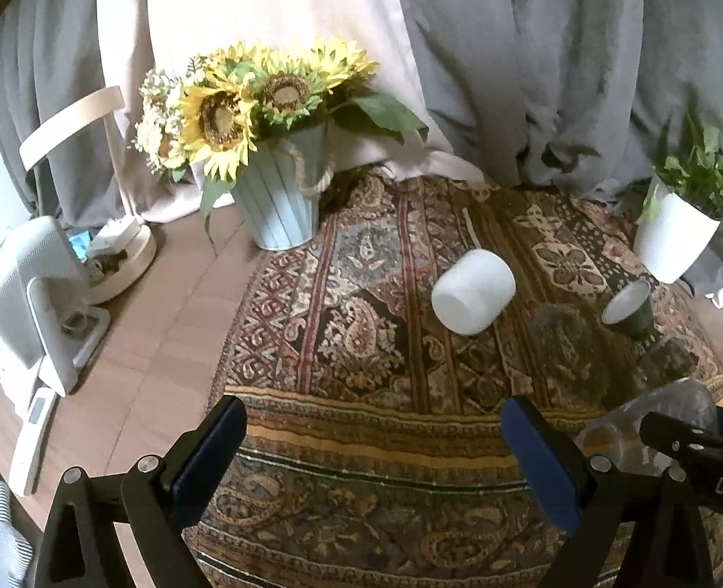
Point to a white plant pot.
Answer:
(679, 237)

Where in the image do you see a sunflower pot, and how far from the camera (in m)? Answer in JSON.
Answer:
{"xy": [280, 201], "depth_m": 0.357}

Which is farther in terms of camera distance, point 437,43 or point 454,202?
point 454,202

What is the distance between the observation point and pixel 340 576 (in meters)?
0.15

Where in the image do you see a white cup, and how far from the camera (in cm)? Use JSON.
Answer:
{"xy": [473, 299], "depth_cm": 27.0}

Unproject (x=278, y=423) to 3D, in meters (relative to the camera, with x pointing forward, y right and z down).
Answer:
(0.244, -0.070, 0.108)

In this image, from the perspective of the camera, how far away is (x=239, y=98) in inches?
8.25

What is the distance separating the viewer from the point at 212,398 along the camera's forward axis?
0.855 feet

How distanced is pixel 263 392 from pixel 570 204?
1.861 feet

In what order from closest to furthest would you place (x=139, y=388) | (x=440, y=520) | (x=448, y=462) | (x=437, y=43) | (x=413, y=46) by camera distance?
(x=440, y=520) → (x=448, y=462) → (x=139, y=388) → (x=437, y=43) → (x=413, y=46)

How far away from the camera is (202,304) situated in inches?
13.86

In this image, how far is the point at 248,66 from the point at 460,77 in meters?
0.30

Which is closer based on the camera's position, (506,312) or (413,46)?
(506,312)

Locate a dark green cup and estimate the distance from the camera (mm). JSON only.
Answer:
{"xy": [630, 306], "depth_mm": 258}

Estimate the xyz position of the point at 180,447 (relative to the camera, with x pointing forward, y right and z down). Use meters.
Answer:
(0.072, -0.053, 0.043)

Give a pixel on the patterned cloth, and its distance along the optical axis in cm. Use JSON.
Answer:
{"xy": [378, 371], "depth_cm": 27.7}

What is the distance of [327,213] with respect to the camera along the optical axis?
48.0 cm

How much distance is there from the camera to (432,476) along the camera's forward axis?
0.675 feet

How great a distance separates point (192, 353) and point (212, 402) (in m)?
0.07

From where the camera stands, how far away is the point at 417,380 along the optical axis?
267 mm

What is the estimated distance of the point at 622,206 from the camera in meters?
0.41

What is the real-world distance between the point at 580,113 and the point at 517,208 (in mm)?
199

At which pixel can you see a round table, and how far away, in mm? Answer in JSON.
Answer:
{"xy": [172, 319], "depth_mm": 338}
